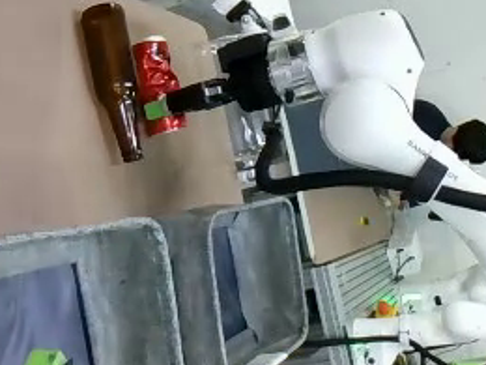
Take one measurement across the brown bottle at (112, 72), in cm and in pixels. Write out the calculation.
Physical span ≈ 19.7 cm
Edge pixels: (99, 4), (130, 160)
Span in the image = √((130 − 99)² + (160 − 4)²) = 159 px
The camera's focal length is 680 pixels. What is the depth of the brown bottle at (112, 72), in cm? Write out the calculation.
Distance = focal length × physical span ÷ span in the image = 680 × 19.7 ÷ 159 = 84.3 cm
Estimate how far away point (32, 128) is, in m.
0.707
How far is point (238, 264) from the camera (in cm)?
103.3
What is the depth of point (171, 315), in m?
0.688
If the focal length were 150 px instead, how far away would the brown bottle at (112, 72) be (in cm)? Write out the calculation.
Distance = focal length × physical span ÷ span in the image = 150 × 19.7 ÷ 159 = 18.6 cm
